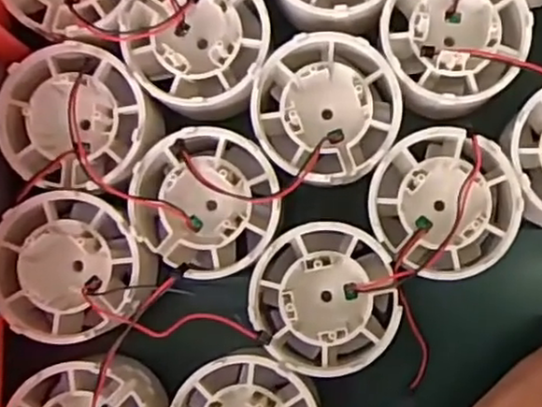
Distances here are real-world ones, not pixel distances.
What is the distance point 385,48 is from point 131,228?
0.107 m

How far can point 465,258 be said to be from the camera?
24.4cm

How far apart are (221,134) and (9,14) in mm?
86

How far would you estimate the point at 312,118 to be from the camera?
0.813 ft

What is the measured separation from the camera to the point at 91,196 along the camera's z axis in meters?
0.242

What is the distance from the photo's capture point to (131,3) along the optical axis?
246 millimetres

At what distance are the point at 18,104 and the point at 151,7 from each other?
58mm

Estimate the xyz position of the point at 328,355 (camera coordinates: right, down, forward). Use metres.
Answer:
(0.020, 0.052, 0.232)

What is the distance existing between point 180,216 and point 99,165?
0.118 feet

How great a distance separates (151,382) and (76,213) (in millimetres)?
69

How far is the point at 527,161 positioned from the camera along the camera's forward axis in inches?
9.23

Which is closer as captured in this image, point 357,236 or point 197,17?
point 357,236

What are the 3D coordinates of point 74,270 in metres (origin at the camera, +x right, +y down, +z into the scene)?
(-0.071, 0.025, 0.255)

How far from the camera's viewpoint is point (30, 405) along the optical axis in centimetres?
24.2

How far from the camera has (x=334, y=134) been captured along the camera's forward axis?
0.249 metres

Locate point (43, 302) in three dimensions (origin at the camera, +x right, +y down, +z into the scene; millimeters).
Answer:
(-78, 34, 241)

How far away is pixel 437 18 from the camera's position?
0.812 ft

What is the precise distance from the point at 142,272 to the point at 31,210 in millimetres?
44

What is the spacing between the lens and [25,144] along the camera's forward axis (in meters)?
0.252
